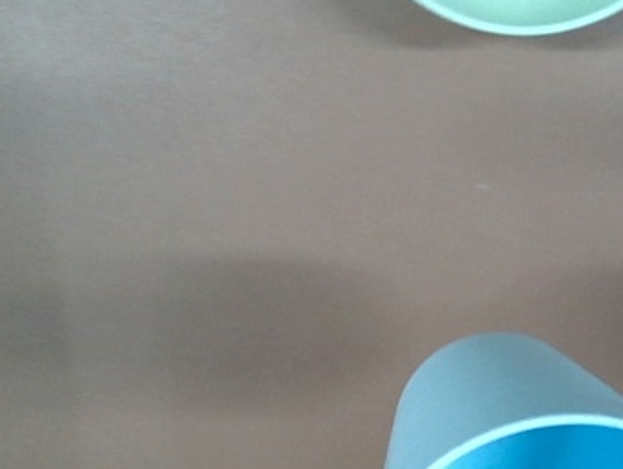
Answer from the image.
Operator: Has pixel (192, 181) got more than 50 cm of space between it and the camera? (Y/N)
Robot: N
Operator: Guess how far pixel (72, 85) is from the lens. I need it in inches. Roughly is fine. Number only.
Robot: 13
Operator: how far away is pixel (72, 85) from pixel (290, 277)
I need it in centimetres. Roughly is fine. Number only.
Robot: 13
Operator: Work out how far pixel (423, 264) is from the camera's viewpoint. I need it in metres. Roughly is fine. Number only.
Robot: 0.33
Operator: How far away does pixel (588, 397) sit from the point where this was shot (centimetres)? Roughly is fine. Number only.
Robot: 13
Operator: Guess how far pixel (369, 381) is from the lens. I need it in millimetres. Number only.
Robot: 344
